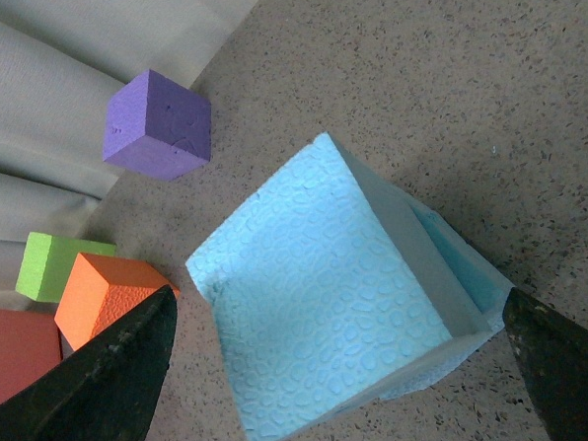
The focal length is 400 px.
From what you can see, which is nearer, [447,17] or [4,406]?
[4,406]

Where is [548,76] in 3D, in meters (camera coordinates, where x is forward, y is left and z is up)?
(0.187, -0.122, 0.069)

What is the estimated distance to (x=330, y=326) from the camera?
0.285 feet

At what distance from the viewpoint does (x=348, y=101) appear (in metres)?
0.260

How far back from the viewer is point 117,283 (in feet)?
0.922

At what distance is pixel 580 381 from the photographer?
0.075 metres

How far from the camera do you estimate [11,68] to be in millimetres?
304

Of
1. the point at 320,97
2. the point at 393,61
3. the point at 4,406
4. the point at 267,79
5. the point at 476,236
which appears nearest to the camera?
the point at 4,406

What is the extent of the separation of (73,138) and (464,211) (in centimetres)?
34.5

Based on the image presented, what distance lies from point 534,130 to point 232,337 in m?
0.170

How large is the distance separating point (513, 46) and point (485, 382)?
16.6cm

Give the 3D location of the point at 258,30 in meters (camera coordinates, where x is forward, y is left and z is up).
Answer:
(0.337, 0.030, 0.161)

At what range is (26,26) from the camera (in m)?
0.307

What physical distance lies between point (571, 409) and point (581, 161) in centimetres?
13.2

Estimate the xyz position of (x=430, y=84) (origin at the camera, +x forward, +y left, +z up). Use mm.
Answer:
(225, -78, 78)

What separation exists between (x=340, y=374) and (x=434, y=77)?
0.642 ft

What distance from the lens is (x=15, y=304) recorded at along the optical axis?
1.538 ft

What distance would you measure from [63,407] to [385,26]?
267 mm

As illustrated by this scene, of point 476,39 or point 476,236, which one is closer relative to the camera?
point 476,236

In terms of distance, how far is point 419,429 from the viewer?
0.600 feet

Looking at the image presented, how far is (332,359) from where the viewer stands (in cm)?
8.4

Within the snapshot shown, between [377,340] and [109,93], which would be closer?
[377,340]

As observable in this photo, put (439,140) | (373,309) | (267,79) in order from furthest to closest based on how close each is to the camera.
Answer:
(267,79)
(439,140)
(373,309)
